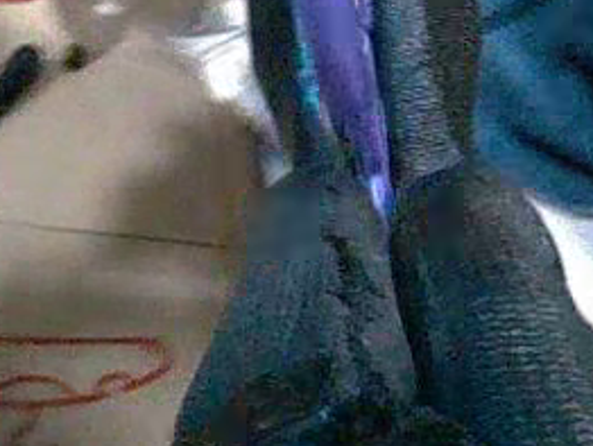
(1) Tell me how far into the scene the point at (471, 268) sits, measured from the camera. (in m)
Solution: 0.069
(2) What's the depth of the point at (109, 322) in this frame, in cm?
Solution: 104.3
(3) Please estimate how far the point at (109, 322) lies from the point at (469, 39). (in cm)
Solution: 95.1
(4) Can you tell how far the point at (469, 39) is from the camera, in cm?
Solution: 13.1
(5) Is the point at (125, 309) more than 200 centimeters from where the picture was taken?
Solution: no
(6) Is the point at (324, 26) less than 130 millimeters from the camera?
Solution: yes
